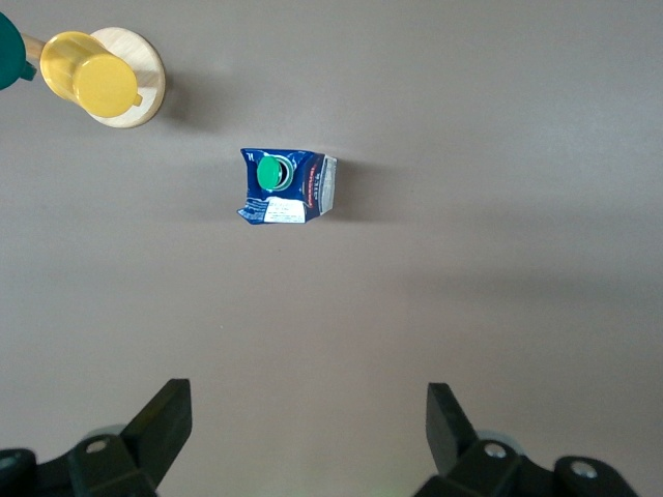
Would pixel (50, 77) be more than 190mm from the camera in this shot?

Yes.

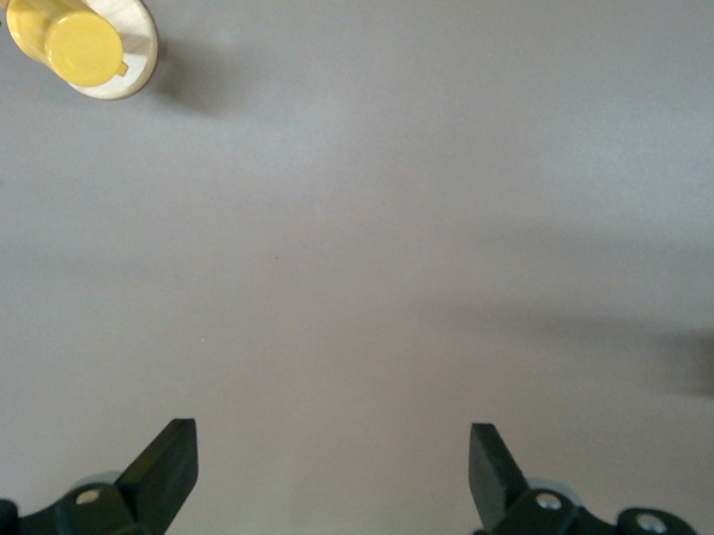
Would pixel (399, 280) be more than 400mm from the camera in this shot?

Yes.

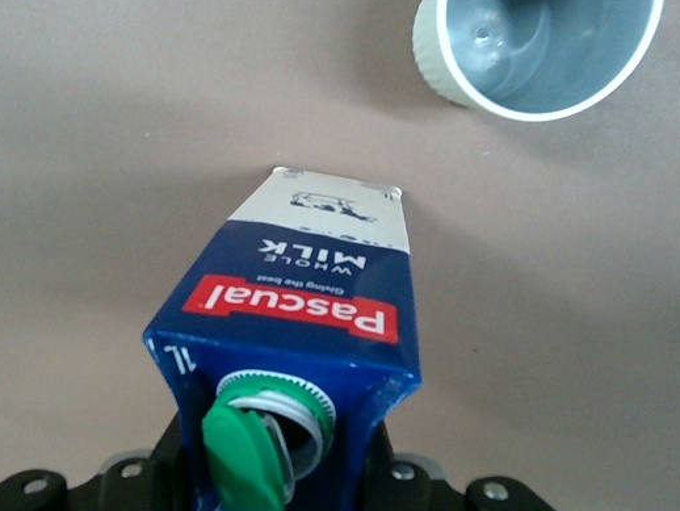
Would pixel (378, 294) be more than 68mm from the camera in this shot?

Yes.

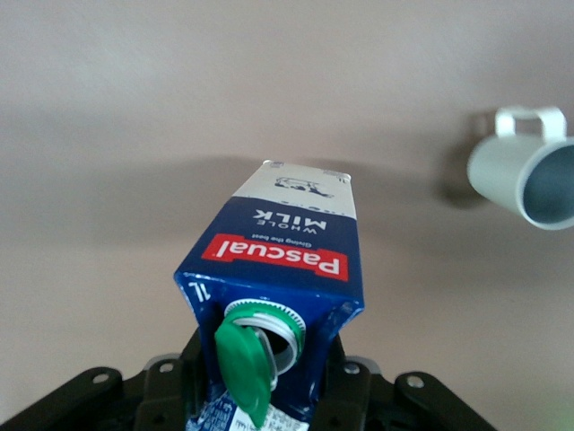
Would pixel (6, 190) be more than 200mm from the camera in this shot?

Yes.

